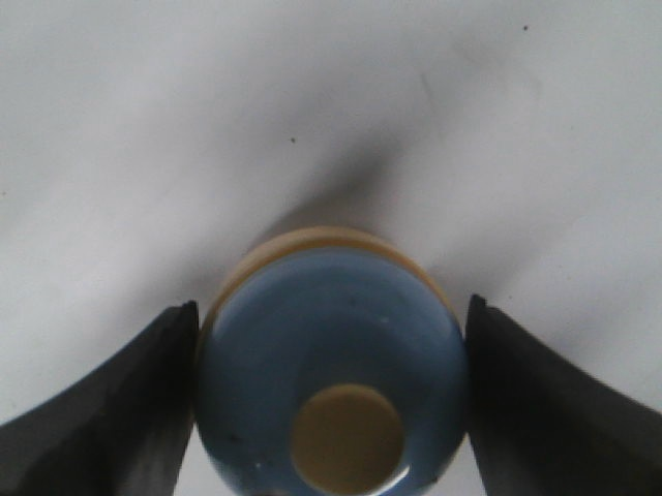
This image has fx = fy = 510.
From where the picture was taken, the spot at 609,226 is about 6.4 in away.
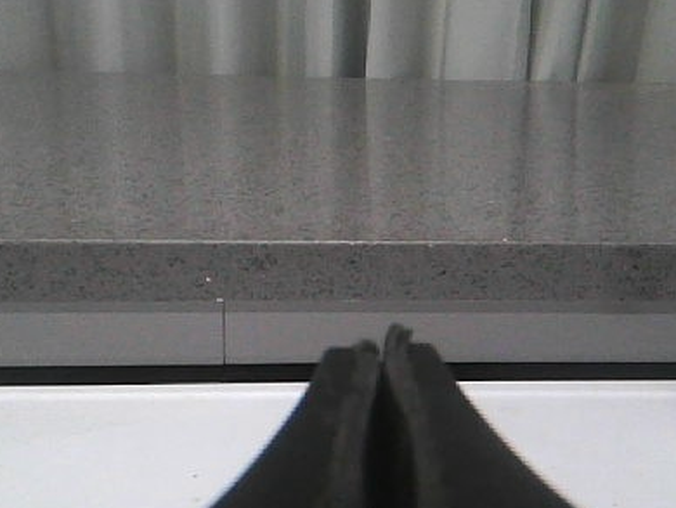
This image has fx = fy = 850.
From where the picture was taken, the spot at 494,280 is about 20.6 in away.
